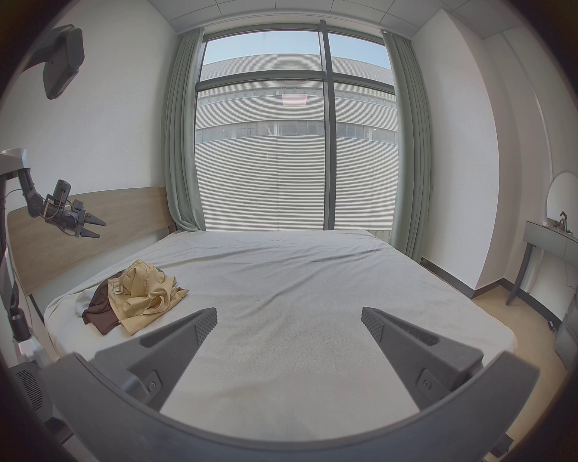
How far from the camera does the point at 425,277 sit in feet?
1.921

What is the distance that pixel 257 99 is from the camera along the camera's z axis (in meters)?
1.283

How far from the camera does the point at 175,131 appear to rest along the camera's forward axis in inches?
44.69

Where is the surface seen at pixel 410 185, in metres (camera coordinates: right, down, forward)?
(1.214, -0.451, 1.271)

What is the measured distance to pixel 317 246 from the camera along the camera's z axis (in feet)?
3.468

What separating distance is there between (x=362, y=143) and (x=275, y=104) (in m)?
0.966

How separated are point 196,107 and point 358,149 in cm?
176.1

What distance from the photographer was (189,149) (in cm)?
123.5

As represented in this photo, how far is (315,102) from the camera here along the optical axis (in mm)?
1313

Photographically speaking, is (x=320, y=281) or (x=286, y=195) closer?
(x=320, y=281)

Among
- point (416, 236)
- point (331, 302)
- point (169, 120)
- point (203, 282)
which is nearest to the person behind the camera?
point (331, 302)

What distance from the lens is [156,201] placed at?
116.4 centimetres

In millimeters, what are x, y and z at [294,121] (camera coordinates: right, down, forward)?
(61, -1098, 1364)

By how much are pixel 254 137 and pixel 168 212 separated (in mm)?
1146

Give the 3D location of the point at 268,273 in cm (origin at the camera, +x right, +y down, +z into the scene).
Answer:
(-9.6, 20.1, 71.7)

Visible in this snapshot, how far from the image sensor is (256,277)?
68.6 centimetres

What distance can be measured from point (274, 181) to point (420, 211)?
5.142 feet

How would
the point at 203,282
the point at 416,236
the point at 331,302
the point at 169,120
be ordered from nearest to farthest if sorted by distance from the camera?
1. the point at 331,302
2. the point at 203,282
3. the point at 169,120
4. the point at 416,236

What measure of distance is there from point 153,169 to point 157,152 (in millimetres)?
192

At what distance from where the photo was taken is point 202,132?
1331 millimetres

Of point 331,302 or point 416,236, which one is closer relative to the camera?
point 331,302

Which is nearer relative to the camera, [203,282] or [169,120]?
[203,282]

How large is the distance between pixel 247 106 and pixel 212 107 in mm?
386
